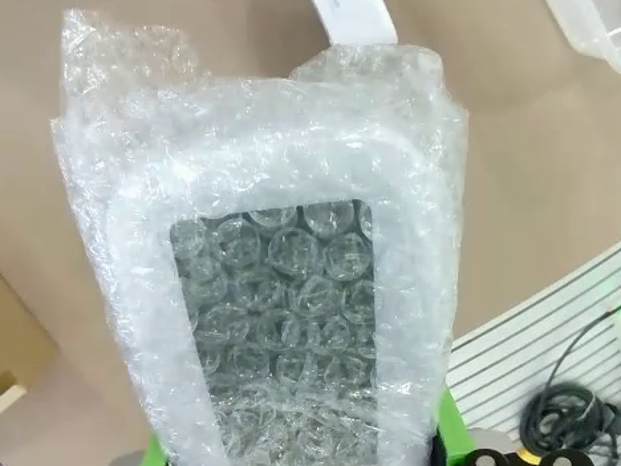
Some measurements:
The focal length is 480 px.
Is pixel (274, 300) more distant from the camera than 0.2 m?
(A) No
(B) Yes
A
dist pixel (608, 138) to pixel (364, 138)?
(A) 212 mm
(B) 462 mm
B
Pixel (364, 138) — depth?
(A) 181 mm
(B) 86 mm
B
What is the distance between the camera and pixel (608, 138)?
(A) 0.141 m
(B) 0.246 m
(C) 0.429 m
C
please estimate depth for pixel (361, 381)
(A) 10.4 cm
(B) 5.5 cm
A
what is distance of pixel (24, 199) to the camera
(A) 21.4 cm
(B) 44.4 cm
B
